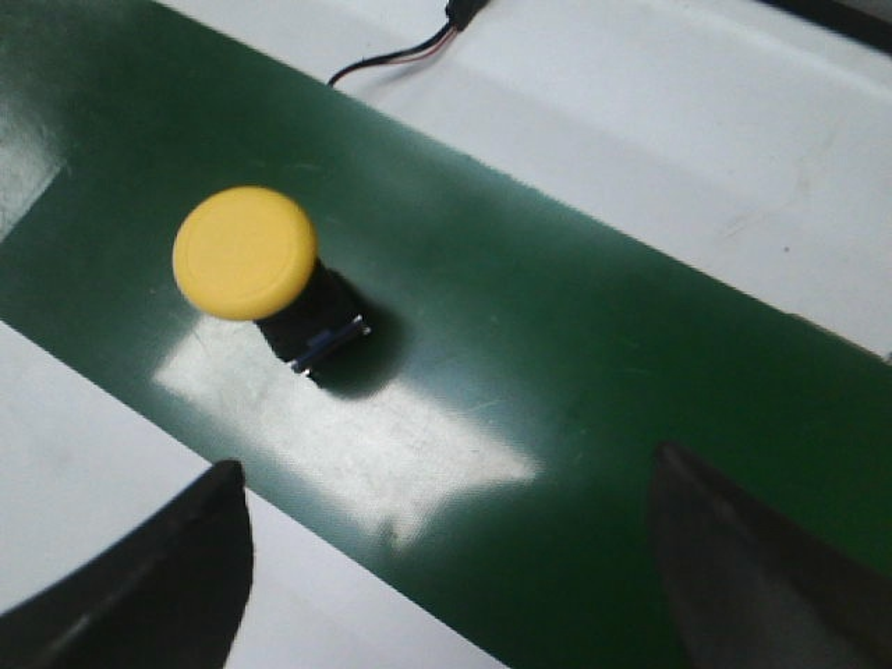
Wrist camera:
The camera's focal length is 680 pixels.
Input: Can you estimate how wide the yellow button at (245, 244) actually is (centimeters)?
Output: 3.6 cm
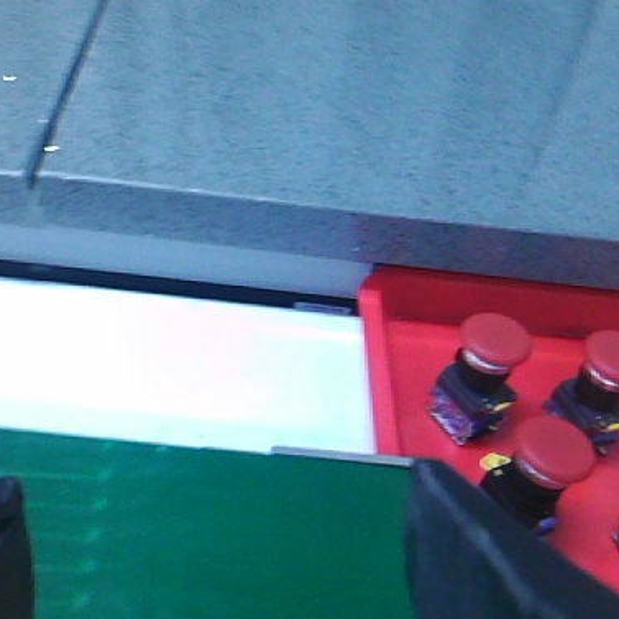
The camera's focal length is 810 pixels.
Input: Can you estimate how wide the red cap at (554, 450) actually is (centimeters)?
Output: 3.6 cm
